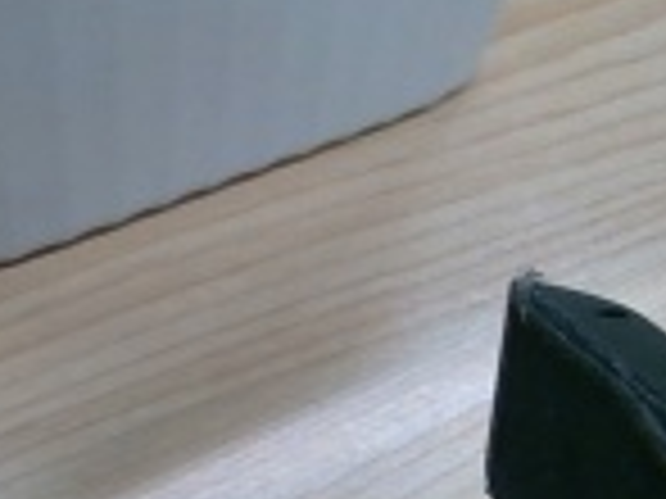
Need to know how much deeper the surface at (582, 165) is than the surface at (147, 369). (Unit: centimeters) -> The surface at (582, 165) is more remote from the camera than the surface at (147, 369) by 5.1cm.
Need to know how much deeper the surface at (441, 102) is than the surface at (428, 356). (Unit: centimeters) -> The surface at (441, 102) is more remote from the camera than the surface at (428, 356) by 4.7cm.
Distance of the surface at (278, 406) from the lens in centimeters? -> In this image, the depth of the surface at (278, 406) is roughly 17.6cm.
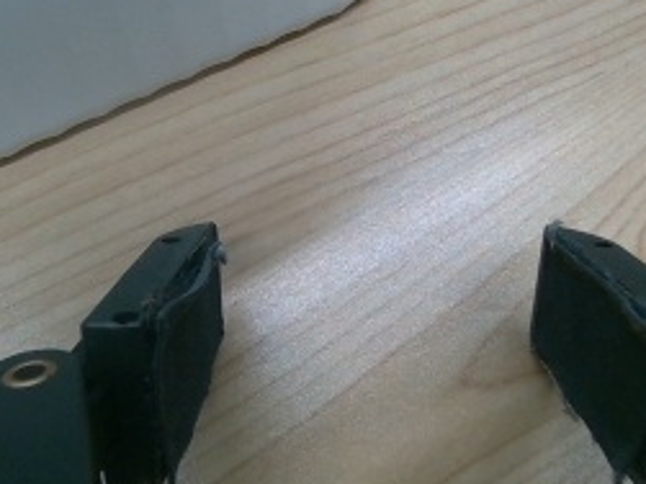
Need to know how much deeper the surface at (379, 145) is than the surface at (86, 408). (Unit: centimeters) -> The surface at (379, 145) is more remote from the camera than the surface at (86, 408) by 6.8cm.
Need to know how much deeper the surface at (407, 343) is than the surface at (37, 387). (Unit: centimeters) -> The surface at (407, 343) is more remote from the camera than the surface at (37, 387) by 4.3cm.
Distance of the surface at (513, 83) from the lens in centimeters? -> In this image, the depth of the surface at (513, 83) is roughly 13.9cm.
